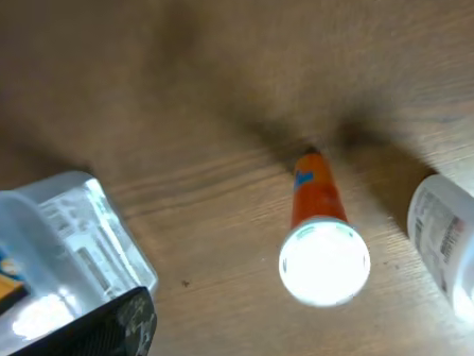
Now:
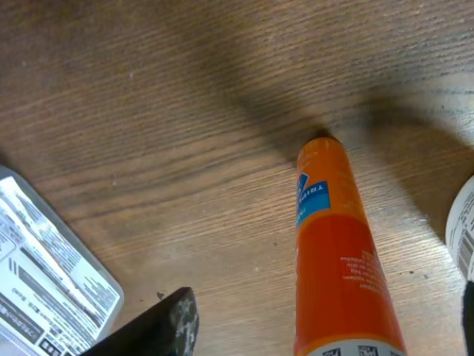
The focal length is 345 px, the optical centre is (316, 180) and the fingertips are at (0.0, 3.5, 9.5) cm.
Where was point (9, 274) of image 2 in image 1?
[92, 241]
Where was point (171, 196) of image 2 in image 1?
[201, 198]
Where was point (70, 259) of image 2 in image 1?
[126, 243]
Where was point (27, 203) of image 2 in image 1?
[102, 198]
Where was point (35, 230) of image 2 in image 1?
[106, 217]
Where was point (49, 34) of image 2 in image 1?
[136, 85]
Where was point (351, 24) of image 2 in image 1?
[330, 77]
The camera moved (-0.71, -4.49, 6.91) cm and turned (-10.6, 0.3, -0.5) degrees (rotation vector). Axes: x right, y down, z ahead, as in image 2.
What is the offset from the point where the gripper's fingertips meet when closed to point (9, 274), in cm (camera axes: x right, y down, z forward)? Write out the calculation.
Match in image 1: (92, 241)
Lens distortion: small
Corrected for the turn = (92, 241) rotated by (10.6, -0.3, 0.5) degrees = (93, 175)
Parallax in y = 175 − 274 = -99 px
Pixels from centre = 175 − 180 = -5 px
Depth = (focal length × move down − pixels from centre × move ahead) / parallax = (345 × (-4.49) − (-5) × 6.91) / (-99) = (-1549.05 − (-34.55)) / (-99) = -1514.5 / (-99) = 15.3 cm
Right of the camera ≈ -13.8 cm
Down from the camera ≈ 4.3 cm
From the fingertips = (right, down, depth) − fingertips = (-13.8, 4.3, 15.3) − (0.0, 3.5, 9.5) = (-13.8, 0.8, 5.8) cm
Between the fingers? no
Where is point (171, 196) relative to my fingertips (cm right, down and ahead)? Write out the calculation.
Match in image 1: (201, 198)
Lens distortion: small
Corrected for the turn = (201, 198) rotated by (10.6, -0.3, 0.5) degrees = (198, 133)
Parallax in y = 133 − 196 = -63 px
Pixels from centre = 133 − 180 = -47 px
Depth = (focal length × move down − pixels from centre × move ahead) / parallax = (345 × (-4.49) − (-47) × 6.91) / (-63) = (-1549.05 − (-324.77)) / (-63) = -1224.28 / (-63) = 19.4 cm
Right of the camera = (x − centre x) × depth / focal length = (171 − 316) × 19.4 / 345 = -8.2 cm
Down from the camera = (y − centre y) × depth / focal length = (196 − 180) × 19.4 / 345 = 0.9 cm
From the fingertips = (right, down, depth) − fingertips = (-8.2, 0.9, 19.4) − (0.0, 3.5, 9.5) = (-8.2, -2.6, 9.9) cm
Between the fingers? no
